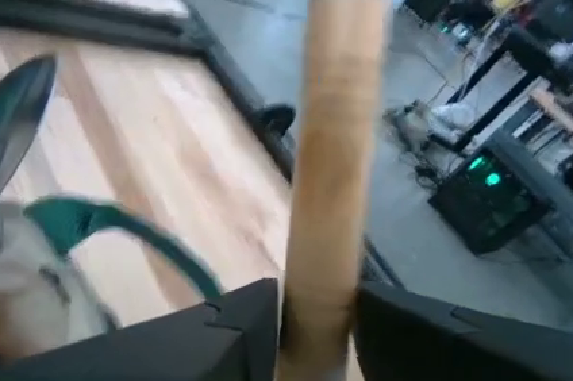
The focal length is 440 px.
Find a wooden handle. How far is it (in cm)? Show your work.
Pixel: (318, 289)
Edges: (291, 197), (365, 204)
Span in pixels = √((365 − 291)² + (204 − 197)²) = 74 px
Real span ≈ 1.5 cm
Distance = focal length × real span ÷ span in pixels = 440 × 1.5 ÷ 74 = 8.9 cm
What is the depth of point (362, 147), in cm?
8.8
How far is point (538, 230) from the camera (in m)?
3.11
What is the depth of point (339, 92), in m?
0.09
